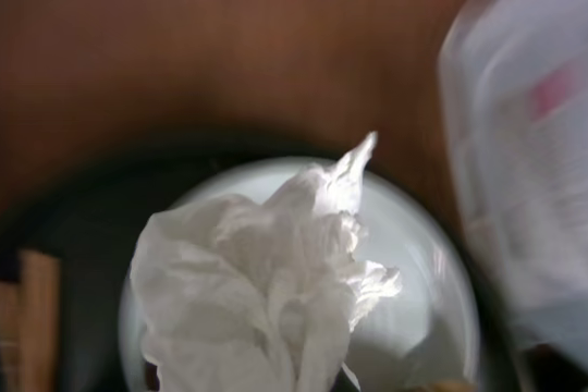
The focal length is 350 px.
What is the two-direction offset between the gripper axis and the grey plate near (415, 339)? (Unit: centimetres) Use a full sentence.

The alignment correction needed for the grey plate near (415, 339) in the gripper frame is 8.5 cm right and 10.9 cm down.

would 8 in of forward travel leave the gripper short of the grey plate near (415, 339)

no

